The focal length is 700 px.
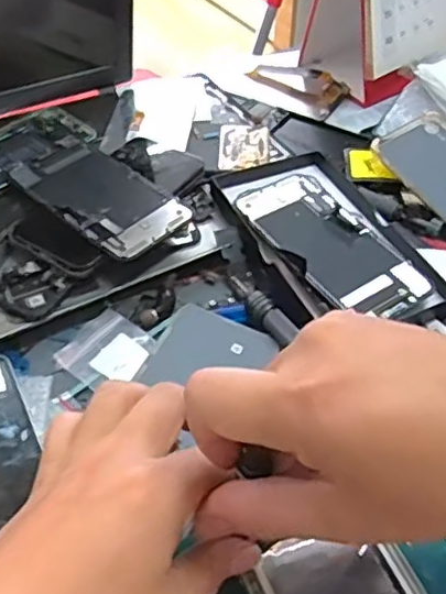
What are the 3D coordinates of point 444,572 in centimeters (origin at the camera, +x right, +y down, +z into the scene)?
(10.6, 13.1, 34.8)

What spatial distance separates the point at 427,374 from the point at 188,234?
0.940 ft

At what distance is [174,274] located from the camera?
1.628ft

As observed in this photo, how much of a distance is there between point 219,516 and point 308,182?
1.003 ft

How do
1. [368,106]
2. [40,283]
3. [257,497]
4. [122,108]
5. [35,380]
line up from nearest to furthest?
[257,497], [35,380], [40,283], [122,108], [368,106]

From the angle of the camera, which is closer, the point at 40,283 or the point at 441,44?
the point at 40,283

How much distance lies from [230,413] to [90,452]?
0.261ft

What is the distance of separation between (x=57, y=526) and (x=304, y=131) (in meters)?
0.454

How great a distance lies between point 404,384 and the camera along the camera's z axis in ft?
0.798

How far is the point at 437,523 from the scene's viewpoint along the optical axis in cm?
24.8

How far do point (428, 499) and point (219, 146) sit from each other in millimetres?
391

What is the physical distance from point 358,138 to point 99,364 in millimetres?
323

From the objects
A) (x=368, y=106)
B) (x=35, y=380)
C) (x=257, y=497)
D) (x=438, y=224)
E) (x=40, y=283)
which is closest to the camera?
(x=257, y=497)

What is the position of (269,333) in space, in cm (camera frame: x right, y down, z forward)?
(3.0, 2.4, 46.3)

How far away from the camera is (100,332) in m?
0.463

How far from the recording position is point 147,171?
534 millimetres

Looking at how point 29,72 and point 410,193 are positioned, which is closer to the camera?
point 410,193

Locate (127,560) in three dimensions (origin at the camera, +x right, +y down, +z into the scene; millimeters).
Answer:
(-35, 95, 265)

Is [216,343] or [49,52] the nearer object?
[216,343]

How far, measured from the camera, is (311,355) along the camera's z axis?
0.829 feet

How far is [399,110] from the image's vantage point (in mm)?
622

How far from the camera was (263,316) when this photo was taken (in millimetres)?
467

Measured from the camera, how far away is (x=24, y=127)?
575mm
